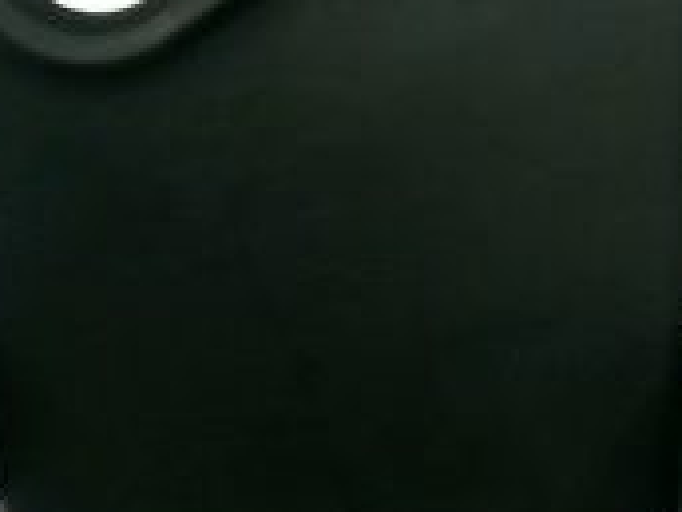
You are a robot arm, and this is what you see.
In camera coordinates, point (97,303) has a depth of 0.083m.
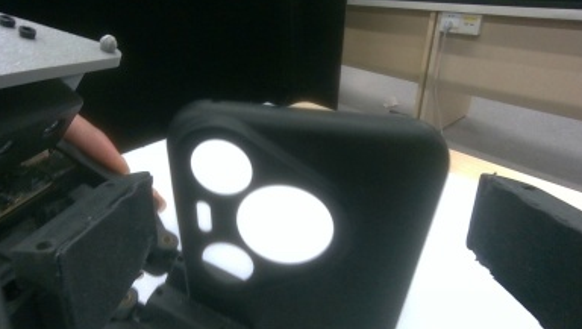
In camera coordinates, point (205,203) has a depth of 0.077m.
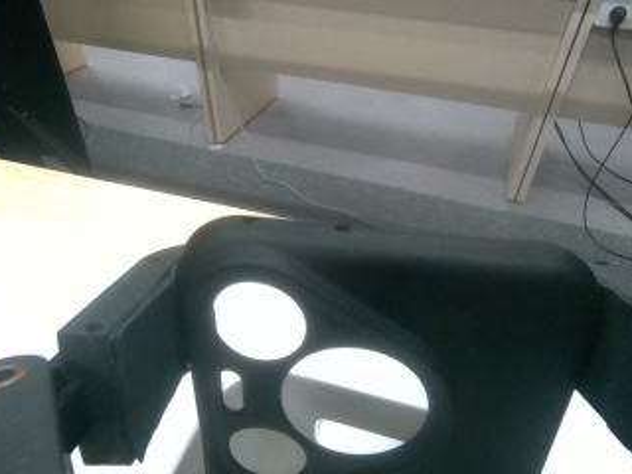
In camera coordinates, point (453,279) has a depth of 0.077m.
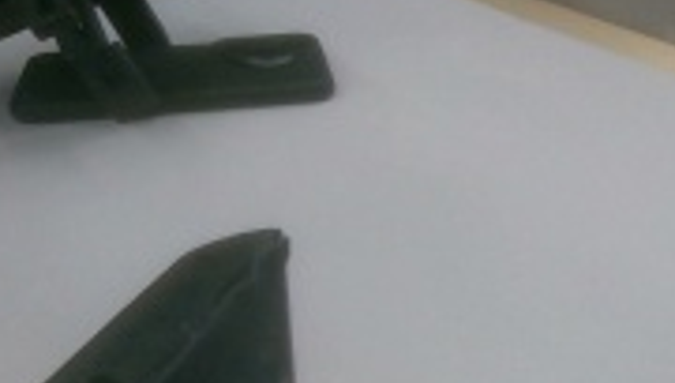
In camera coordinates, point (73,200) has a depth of 0.381m.
